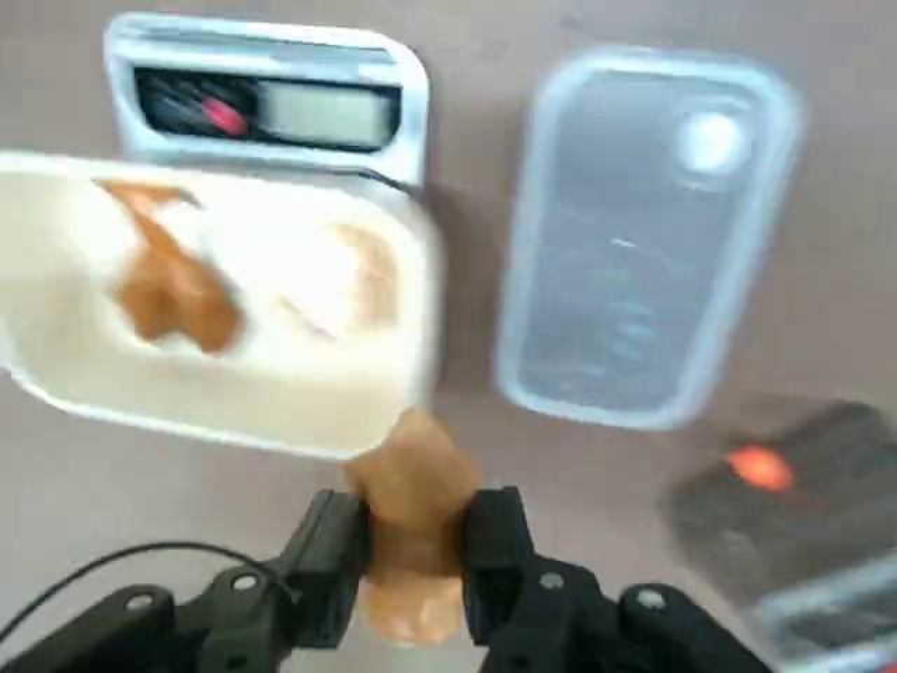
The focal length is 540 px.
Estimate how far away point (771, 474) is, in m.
0.284
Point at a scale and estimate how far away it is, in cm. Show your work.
Location: (206, 90)
Opposite edges: (109, 80), (426, 113)
Size in pixels = √((426 − 109)² + (113 − 80)²) = 319 px
True size ≈ 15.5 cm
Distance = focal length × true size / size in pixels = 540 × 15.5 / 319 = 26.2 cm
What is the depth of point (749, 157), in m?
0.244
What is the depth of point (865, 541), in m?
0.332
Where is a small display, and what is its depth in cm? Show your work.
Location: (328, 115)
Opposite edges: (263, 109), (389, 120)
Size in pixels = √((389 − 263)² + (120 − 109)²) = 126 px
True size ≈ 6.1 cm
Distance = focal length × true size / size in pixels = 540 × 6.1 / 126 = 26.1 cm
